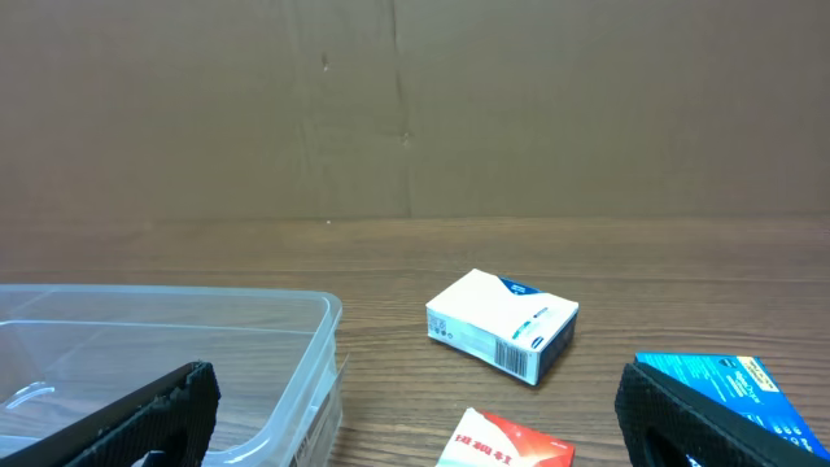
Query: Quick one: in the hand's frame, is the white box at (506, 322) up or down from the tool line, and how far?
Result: down by 138 mm
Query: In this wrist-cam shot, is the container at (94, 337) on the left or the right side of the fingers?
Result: left
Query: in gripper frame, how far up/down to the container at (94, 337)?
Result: down by 155 mm
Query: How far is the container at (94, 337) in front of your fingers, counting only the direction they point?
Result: about 208 mm
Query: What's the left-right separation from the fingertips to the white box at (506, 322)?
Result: right by 76 mm
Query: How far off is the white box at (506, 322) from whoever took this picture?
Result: about 343 mm
